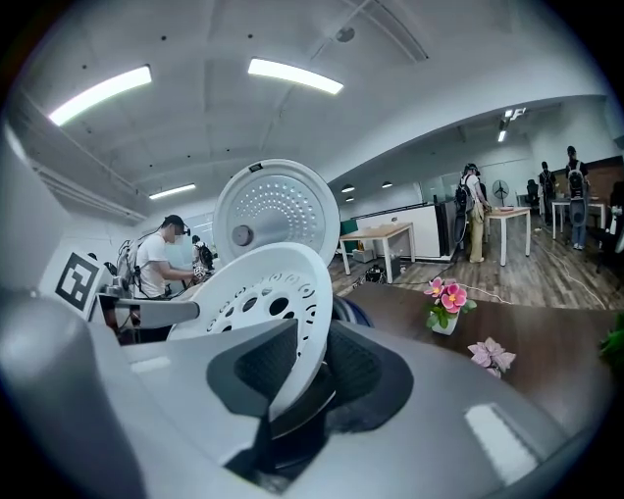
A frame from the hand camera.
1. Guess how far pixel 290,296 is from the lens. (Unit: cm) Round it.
14
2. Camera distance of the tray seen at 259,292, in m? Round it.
0.17
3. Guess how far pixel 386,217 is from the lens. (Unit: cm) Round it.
257
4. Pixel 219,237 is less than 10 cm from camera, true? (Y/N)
N
